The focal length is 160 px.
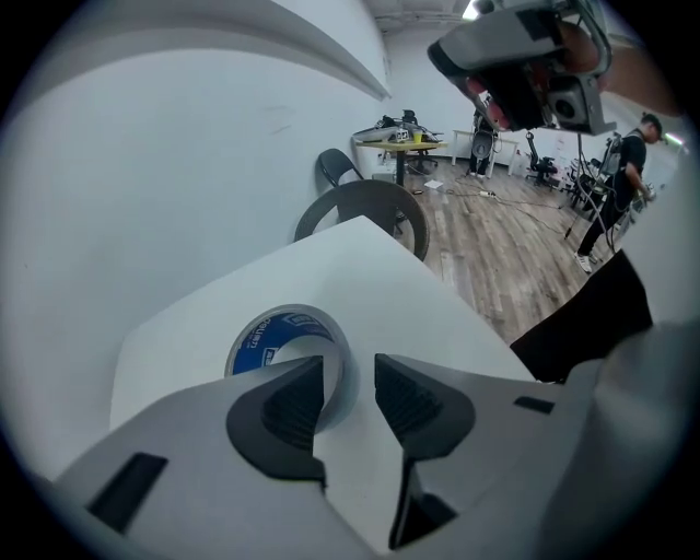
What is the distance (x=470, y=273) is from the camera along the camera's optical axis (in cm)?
101.7

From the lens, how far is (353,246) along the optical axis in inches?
8.88

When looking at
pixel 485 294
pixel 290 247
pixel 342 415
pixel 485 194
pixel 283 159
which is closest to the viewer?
pixel 342 415

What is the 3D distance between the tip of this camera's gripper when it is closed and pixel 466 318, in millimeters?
104

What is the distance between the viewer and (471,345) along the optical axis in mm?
117

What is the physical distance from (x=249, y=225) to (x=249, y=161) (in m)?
0.222

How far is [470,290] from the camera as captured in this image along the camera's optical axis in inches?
36.97

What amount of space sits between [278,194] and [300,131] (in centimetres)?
36.5

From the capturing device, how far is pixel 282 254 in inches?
9.68

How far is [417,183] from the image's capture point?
2.131m

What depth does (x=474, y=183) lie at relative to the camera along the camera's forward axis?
201.5 centimetres

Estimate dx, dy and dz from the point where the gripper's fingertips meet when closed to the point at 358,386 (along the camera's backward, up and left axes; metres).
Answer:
(-0.007, -0.033, 0.001)

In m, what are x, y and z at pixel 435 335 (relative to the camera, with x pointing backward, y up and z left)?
(-0.131, -0.051, -0.076)

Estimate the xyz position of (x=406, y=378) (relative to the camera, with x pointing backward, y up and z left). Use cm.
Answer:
(-6.7, -4.7, -2.6)

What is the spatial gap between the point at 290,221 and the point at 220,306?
57.4cm

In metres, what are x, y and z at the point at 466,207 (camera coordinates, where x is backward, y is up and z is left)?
(-1.571, 0.806, -1.333)

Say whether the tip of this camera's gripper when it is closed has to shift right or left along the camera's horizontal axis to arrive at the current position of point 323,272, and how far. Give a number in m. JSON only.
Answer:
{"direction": "left", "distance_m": 0.041}

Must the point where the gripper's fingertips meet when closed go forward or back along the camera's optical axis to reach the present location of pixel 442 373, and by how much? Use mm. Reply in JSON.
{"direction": "back", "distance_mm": 46}

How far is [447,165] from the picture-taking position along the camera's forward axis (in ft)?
8.570

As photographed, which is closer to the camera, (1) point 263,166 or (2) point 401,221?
(1) point 263,166

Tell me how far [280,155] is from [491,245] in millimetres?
1633

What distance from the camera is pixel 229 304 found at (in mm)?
195

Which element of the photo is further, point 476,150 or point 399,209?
point 476,150

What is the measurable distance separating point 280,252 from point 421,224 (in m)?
0.463

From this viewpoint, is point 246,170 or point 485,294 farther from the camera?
point 485,294

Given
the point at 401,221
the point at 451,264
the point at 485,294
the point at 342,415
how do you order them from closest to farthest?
1. the point at 342,415
2. the point at 485,294
3. the point at 451,264
4. the point at 401,221

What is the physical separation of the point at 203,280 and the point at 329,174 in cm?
74.3
